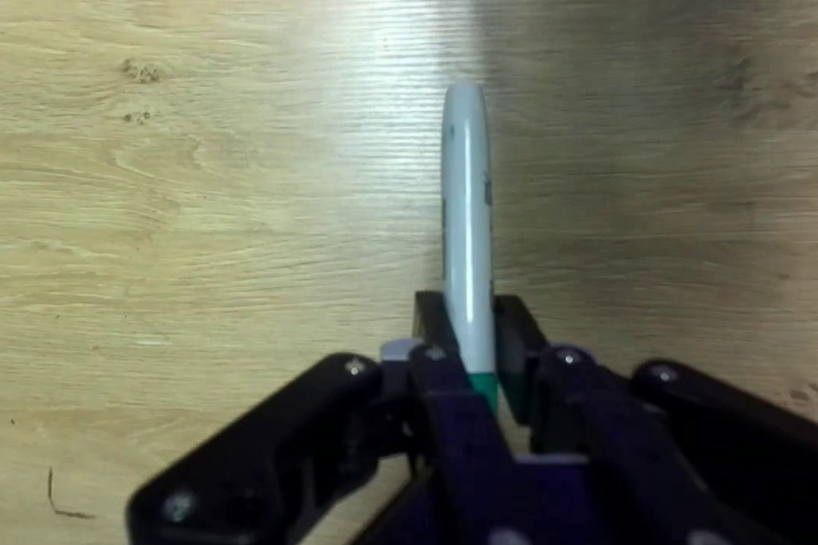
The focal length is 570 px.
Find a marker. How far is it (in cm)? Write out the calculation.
Position in the image: (465, 160)
Opposite edges: (443, 246), (490, 245)
Span in the image = √((490 - 443)² + (246 - 245)²) = 47 px
True span ≈ 1.4 cm
Depth = focal length × true span / span in the image = 570 × 1.4 / 47 = 17.0 cm
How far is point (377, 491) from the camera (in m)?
0.311
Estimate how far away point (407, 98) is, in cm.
31.4
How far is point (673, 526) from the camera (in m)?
0.072
